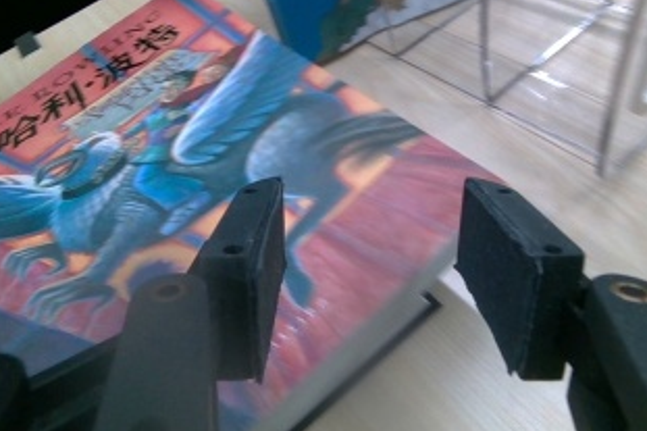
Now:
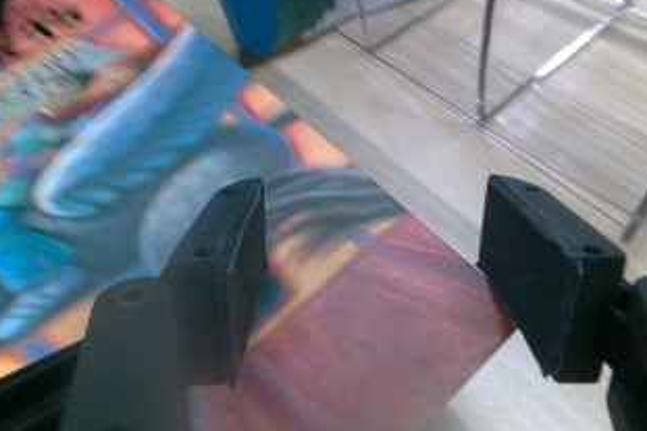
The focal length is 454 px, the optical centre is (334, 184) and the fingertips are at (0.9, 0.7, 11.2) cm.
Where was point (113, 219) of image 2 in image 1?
[226, 161]
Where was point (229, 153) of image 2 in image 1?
[300, 112]
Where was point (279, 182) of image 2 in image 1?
[337, 125]
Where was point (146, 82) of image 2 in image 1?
[235, 74]
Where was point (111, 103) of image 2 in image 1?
[212, 91]
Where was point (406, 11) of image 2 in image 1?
[425, 23]
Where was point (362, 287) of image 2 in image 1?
[397, 179]
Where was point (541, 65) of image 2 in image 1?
[538, 56]
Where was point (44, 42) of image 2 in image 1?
[155, 54]
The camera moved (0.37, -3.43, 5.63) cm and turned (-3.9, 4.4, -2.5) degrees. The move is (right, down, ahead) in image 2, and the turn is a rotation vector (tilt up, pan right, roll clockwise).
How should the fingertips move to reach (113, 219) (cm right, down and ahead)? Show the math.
Same point in image 1: (226, 161)
Lens distortion: small
With the camera's turn undone = (226, 161) rotated by (3.9, -4.4, 2.5) degrees = (189, 123)
Shift in y = 123 − 219 = -96 px
Pixels from centre = 123 − 184 = -61 px
Depth = (focal length × move down − pixels from centre × move ahead) ÷ shift = (454 × (-3.43) − (-61) × 5.63) ÷ (-96) = (-1557.22 − (-343.43)) ÷ (-96) = -1213.79 ÷ (-96) = 12.6 cm
Right of the camera = (x − centre x) × depth ÷ focal length = (113 − 334) × 12.6 ÷ 454 = -6.1 cm
Down from the camera = (y − centre y) × depth ÷ focal length = (219 − 184) × 12.6 ÷ 454 = 1.0 cm
From the fingertips = (right, down, depth) − fingertips = (-6.1, 1.0, 12.6) − (0.9, 0.7, 11.2) = (-7.0, 0.3, 1.4) cm
Between the fingers? no
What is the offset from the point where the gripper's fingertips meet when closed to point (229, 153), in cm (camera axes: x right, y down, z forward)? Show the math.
Same point in image 1: (300, 112)
Lens distortion: small
With the camera's turn undone = (300, 112) rotated by (3.9, -4.4, 2.5) degrees = (268, 77)
Shift in y = 77 − 153 = -76 px
Pixels from centre = 77 − 184 = -107 px
Depth = (focal length × move down − pixels from centre × move ahead) ÷ shift = (454 × (-3.43) − (-107) × 5.63) ÷ (-76) = (-1557.22 − (-602.41)) ÷ (-76) = -954.81 ÷ (-76) = 12.6 cm
Right of the camera = (x − centre x) × depth ÷ focal length = (229 − 334) × 12.6 ÷ 454 = -2.9 cm
Down from the camera = (y − centre y) × depth ÷ focal length = (153 − 184) × 12.6 ÷ 454 = -0.9 cm
From the fingertips = (right, down, depth) − fingertips = (-2.9, -0.9, 12.6) − (0.9, 0.7, 11.2) = (-3.8, -1.6, 1.4) cm
Between the fingers? no
